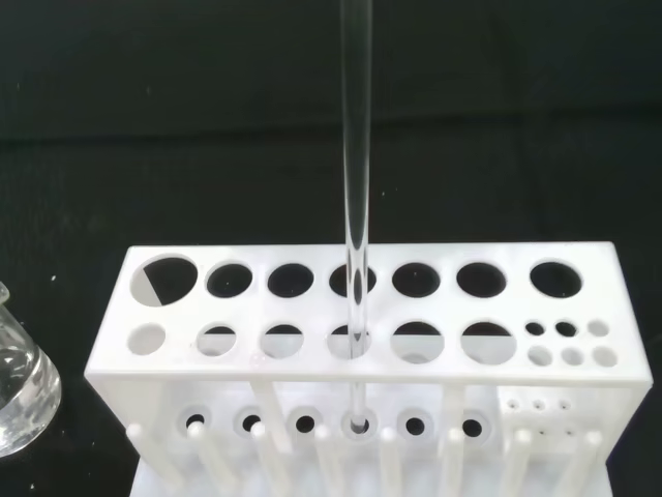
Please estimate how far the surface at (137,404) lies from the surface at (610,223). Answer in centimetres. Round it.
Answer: 30 cm
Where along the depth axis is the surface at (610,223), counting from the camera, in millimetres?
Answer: 408 mm
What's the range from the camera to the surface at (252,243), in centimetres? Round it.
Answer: 42 cm
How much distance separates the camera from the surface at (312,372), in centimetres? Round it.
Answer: 25 cm
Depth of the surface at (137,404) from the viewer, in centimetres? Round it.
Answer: 30 cm
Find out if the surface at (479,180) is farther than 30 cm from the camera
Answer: Yes
